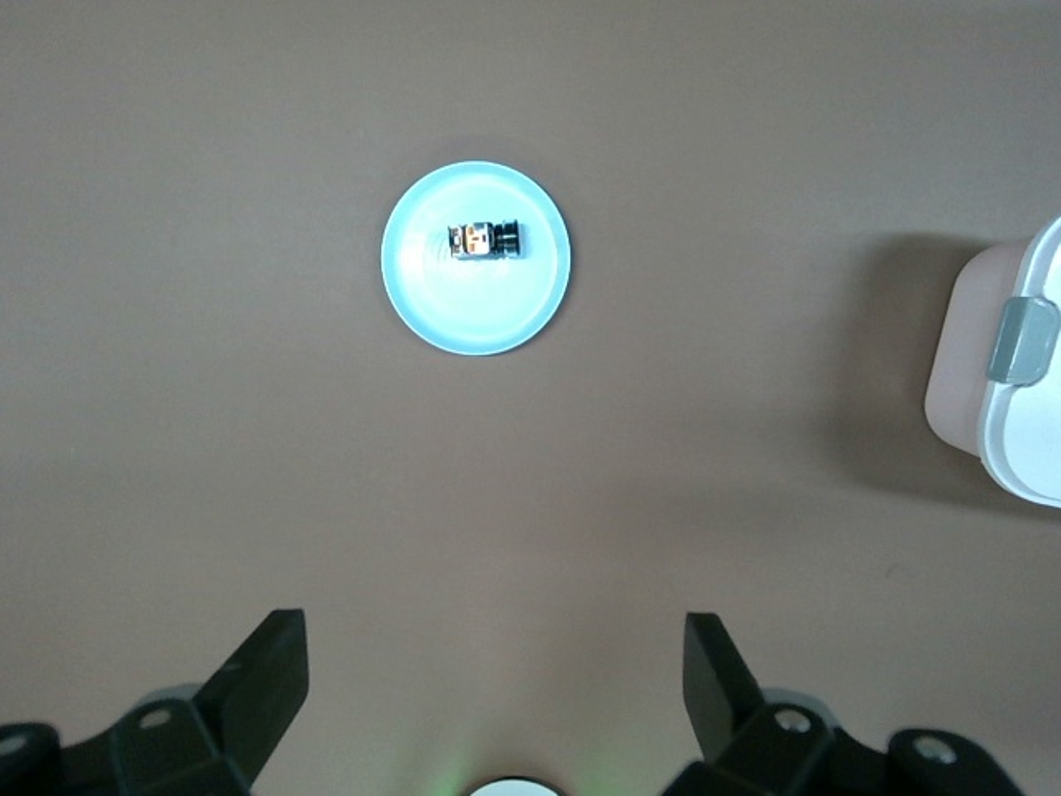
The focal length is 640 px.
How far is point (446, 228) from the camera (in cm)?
63.5
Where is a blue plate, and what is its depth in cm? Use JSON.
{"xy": [476, 314], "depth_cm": 64.5}
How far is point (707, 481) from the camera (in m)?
0.66
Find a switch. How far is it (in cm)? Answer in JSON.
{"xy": [484, 239], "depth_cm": 61.1}
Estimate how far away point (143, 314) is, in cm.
66.9
